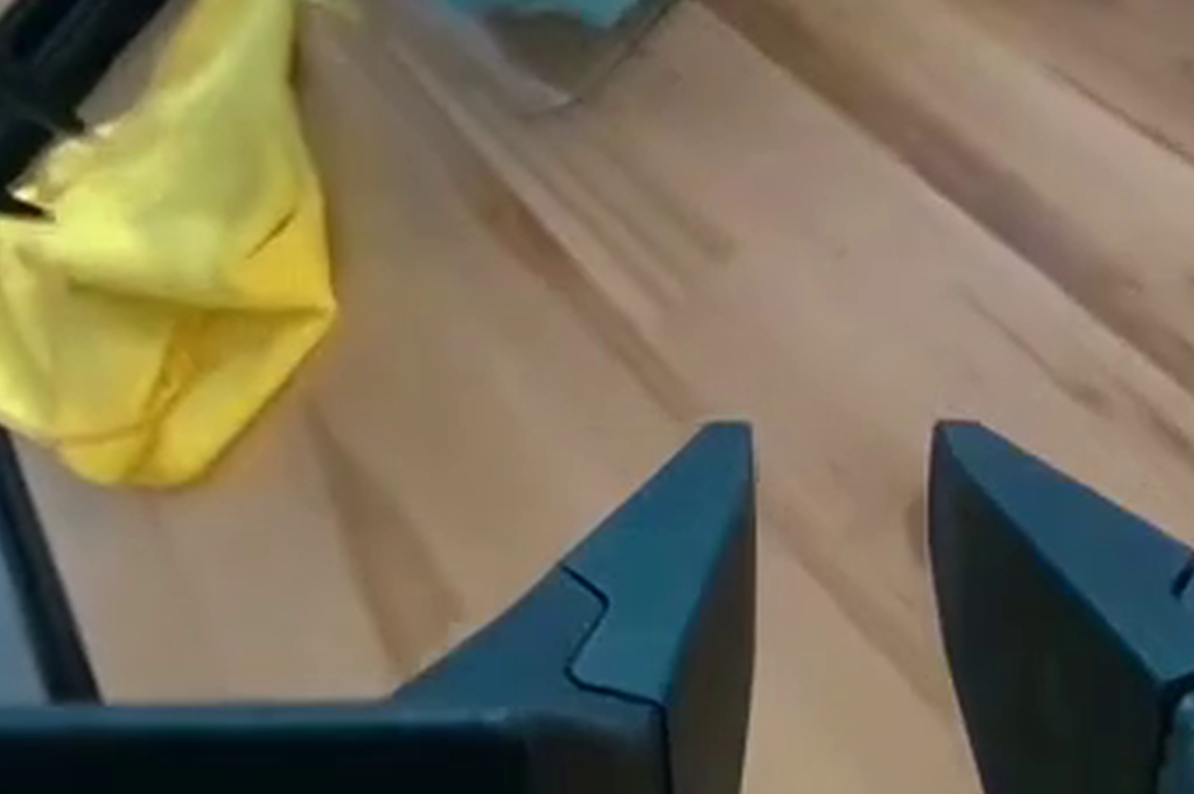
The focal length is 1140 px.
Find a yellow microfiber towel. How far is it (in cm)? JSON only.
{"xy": [134, 313], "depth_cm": 42.8}
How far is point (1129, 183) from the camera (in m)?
0.291
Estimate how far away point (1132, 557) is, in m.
0.075
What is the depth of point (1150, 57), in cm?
30.0
